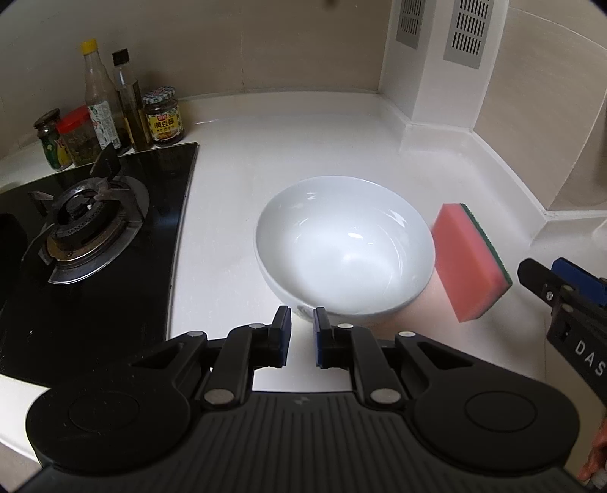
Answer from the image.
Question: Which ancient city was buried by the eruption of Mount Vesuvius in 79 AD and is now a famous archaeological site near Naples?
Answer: Pompeii

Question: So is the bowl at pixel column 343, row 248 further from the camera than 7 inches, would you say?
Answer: yes

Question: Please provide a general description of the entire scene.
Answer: A black two-jawed gripper is positioned in front of a glossy white bowl, with a pink sponge to the right of the bowl. A black stovetop with a gas burner is on the left, and bottles and jars stand behind it. Beige tiled walls and vents are visible in the background, and part of another black device appears at the right edge.

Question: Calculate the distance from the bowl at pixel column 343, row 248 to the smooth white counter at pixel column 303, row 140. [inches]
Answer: approx 9.9 inches

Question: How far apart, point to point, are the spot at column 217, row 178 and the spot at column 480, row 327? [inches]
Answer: My estimate is 15.4 inches.

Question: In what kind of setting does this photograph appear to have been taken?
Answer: The photograph appears to have been taken at a kitchen counter.

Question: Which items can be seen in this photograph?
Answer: The items in view include a white bowl, a pink and green sponge, a gas burner, several bottles and jars, and a black gripper.

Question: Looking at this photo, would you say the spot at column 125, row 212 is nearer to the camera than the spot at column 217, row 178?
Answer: yes

